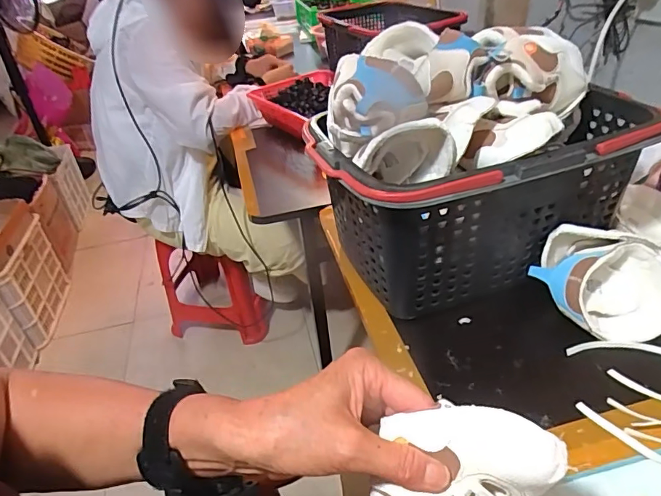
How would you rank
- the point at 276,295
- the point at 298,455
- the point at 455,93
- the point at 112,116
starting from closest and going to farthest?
the point at 298,455
the point at 455,93
the point at 112,116
the point at 276,295

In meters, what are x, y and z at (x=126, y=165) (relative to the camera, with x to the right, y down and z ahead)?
(-0.516, -0.207, 1.185)

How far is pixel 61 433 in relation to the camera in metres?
0.322

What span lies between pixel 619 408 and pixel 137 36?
1116 millimetres

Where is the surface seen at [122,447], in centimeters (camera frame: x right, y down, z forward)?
(-13.7, 13.2, 30.7)

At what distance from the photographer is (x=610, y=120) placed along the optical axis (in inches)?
21.88

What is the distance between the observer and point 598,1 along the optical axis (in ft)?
2.857

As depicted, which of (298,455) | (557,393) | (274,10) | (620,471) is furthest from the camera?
(274,10)

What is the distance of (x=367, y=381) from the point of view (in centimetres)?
28.1

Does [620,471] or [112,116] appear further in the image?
[112,116]

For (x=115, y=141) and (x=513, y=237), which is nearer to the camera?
(x=513, y=237)

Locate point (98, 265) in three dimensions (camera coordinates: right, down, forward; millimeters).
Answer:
(-1061, 80, 2143)

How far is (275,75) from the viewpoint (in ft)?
4.010

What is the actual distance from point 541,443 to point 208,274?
5.643ft

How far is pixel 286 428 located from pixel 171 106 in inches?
36.42

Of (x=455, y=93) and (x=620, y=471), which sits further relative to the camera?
(x=455, y=93)

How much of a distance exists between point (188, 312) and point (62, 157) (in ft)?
4.260

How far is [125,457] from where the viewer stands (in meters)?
0.309

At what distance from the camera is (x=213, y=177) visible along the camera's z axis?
1.294 meters

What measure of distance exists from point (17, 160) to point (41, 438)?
2.190m

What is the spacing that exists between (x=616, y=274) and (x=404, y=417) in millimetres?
357

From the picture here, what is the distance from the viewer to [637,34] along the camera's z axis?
0.824 m

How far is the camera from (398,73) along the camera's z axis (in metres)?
0.451
